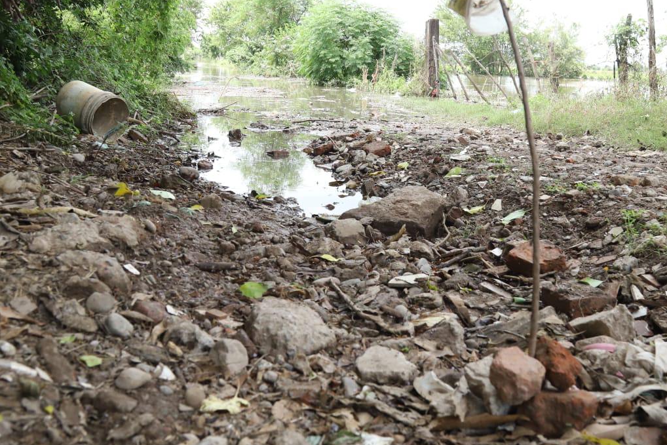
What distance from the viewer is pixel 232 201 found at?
11.8 ft

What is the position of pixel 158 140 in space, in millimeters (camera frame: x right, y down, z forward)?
(-1505, -717, 5213)

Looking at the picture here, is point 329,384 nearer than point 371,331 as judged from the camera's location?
Yes

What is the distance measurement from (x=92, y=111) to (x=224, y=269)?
228 centimetres

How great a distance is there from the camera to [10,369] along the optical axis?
4.74 feet

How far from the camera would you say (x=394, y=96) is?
11337 millimetres

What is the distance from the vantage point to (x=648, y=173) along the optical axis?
12.4 feet

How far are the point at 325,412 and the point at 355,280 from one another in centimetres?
98

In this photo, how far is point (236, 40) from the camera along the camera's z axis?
28.7m

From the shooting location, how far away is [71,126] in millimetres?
3965

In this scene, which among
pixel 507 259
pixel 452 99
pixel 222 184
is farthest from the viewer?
pixel 452 99

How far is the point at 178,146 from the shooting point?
17.2 ft

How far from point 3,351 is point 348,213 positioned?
2156 millimetres

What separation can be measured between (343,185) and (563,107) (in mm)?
3686

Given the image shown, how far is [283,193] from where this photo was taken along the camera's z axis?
13.6ft

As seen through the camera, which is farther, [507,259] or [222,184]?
[222,184]

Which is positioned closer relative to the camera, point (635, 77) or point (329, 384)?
point (329, 384)

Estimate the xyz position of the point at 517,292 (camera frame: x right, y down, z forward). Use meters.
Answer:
(0.80, 0.30, 2.44)

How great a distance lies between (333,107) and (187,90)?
10.7 ft

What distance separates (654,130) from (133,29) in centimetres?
555

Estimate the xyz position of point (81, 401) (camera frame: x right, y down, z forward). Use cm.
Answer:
(-59, 42, 145)

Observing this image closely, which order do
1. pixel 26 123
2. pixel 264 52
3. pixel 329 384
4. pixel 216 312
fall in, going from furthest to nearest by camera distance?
pixel 264 52
pixel 26 123
pixel 216 312
pixel 329 384

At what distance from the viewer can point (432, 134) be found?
5795mm
